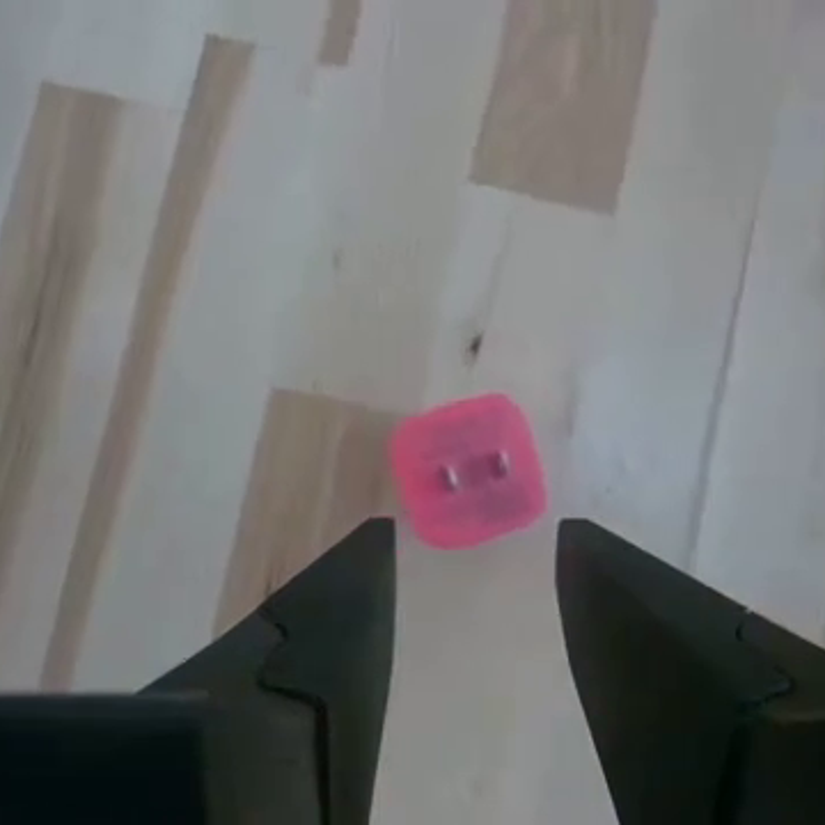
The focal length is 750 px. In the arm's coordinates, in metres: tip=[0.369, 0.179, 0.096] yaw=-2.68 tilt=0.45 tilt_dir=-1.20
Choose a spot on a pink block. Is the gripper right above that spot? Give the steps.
Pink block: pixel (464, 450)
Going straight down, the gripper lands at: (441, 521)
Offset right in the image ≈ 0.006 m
Offset up in the image ≈ 0.016 m
Image right, in the arm's axes = (cos(yaw), sin(yaw)) = (cos(-2.68), sin(-2.68)) = (-0.895, -0.445)
Image up, in the arm's axes = (-sin(yaw), cos(yaw)) = (0.445, -0.895)
Move = offset right × image right + offset up × image up = 0.006 × (-0.895, -0.445) + 0.016 × (0.445, -0.895) = (0.002, -0.017) m
Goal = tip + move = (0.369, 0.179) + (0.002, -0.017) = (0.371, 0.162) m
Distance to move = √(0.002² + (-0.017)²) = 0.017 m
Lined up (within 0.02 m)? 0.017 < 0.02, so yes
